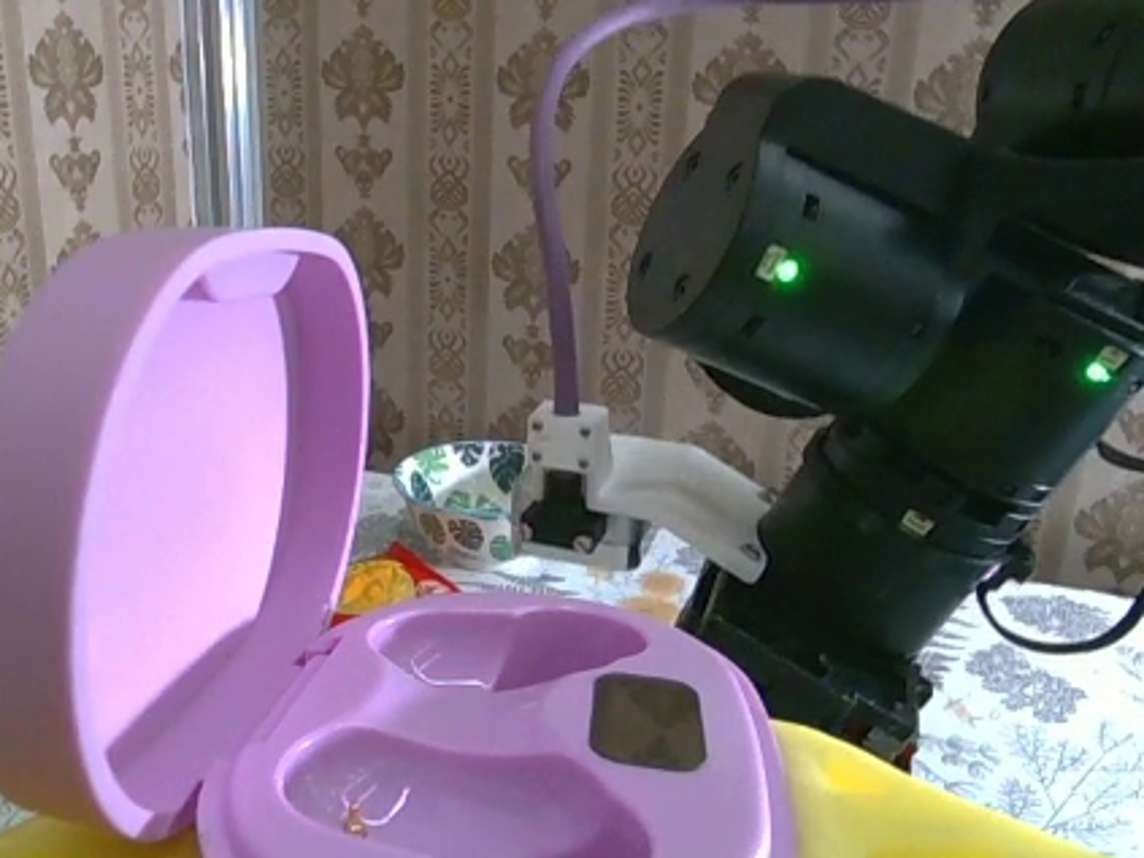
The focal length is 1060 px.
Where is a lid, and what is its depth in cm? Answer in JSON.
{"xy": [163, 466], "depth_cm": 7.9}
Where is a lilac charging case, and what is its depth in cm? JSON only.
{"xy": [493, 818], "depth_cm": 7.2}
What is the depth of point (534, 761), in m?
0.074
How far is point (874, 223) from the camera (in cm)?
23.4
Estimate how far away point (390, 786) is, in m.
0.074
